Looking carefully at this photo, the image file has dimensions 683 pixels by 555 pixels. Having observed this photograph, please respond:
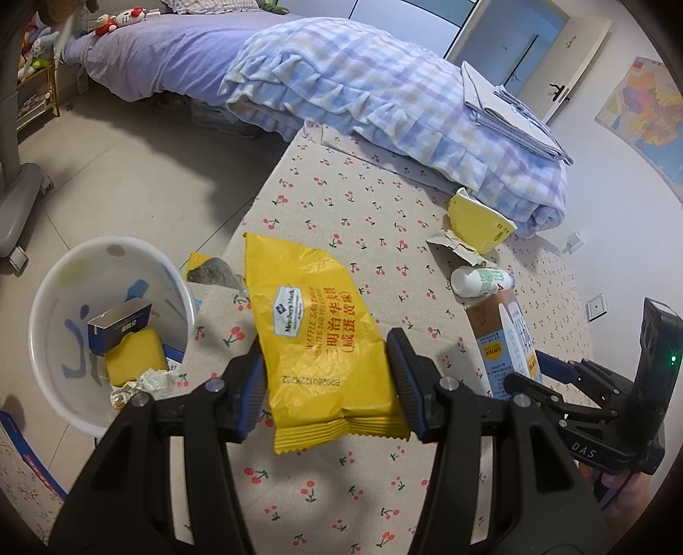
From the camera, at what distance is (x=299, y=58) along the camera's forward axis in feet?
1.065

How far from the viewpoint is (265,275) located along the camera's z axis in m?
0.130

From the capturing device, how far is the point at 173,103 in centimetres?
77.8

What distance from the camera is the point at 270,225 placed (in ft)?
0.845

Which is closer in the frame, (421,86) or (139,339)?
(139,339)

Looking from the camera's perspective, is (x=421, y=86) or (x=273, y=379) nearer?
(x=273, y=379)

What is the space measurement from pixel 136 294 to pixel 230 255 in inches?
6.68

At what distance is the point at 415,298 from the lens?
0.272 metres

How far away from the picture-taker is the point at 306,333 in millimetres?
110

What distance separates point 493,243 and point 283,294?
14.32 inches

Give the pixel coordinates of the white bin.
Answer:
(56, 273)

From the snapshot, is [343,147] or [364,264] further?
[343,147]

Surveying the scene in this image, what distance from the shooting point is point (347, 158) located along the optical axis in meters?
0.368

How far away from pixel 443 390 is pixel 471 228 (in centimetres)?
32.6

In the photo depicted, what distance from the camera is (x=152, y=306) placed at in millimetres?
297

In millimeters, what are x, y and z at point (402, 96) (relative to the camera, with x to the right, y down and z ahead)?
(114, -273, 342)

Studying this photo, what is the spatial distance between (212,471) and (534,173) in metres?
0.531

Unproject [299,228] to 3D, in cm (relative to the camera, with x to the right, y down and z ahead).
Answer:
(-3.2, -4.2, 26.8)
